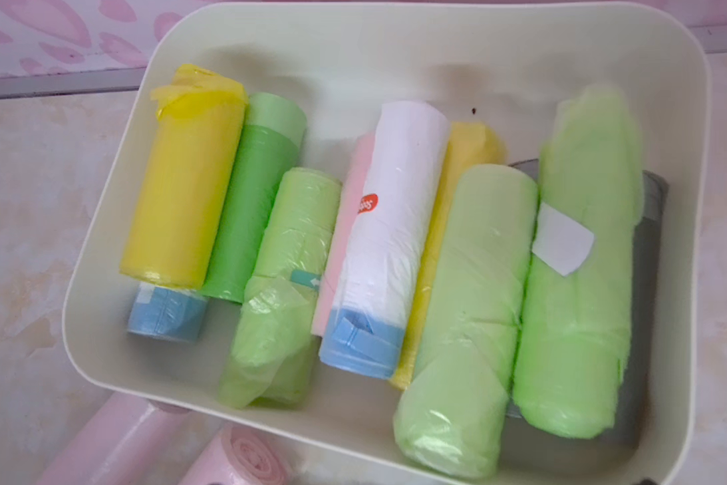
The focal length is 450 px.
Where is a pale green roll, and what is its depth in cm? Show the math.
Location: (450, 414)
Endpoints: (440, 470), (496, 165)
Size in the image = √((496 - 440)² + (470 - 165)²) = 310 px
True size ≈ 14.4 cm
Depth = focal length · true size / size in the image = 450 · 14.4 / 310 = 20.9 cm
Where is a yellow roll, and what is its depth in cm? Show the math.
Location: (202, 104)
Endpoints: (163, 286), (204, 70)
Size in the image = √((204 - 163)² + (286 - 70)²) = 220 px
True size ≈ 13.4 cm
Depth = focal length · true size / size in the image = 450 · 13.4 / 220 = 27.4 cm
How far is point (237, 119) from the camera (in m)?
0.311
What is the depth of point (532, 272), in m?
0.227
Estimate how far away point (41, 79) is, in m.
0.475
